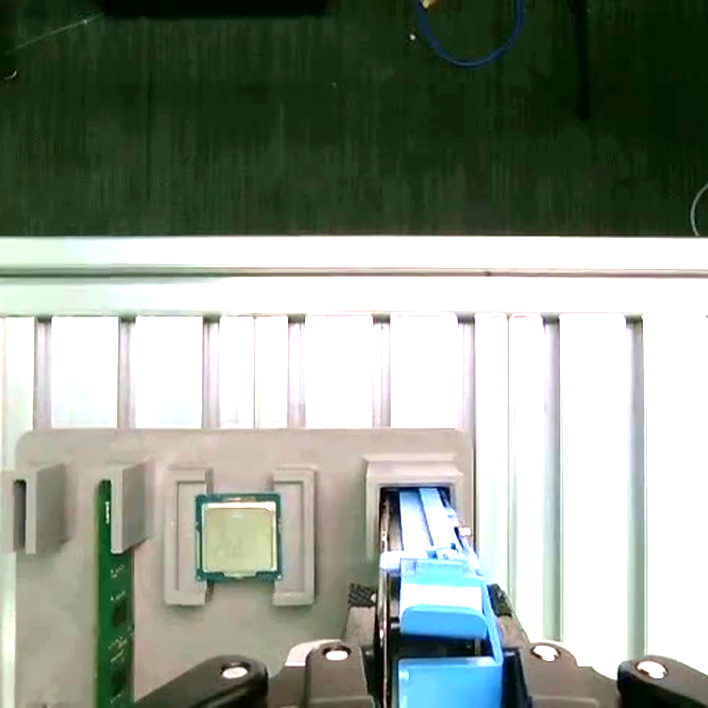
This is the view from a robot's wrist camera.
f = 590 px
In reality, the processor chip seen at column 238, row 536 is 36 millimetres wide.
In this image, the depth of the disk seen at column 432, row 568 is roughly 129 millimetres.
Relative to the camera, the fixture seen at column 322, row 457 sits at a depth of 262 millimetres.
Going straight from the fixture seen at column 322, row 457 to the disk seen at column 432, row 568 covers 139 millimetres.
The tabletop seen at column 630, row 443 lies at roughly 274 millimetres from the camera.
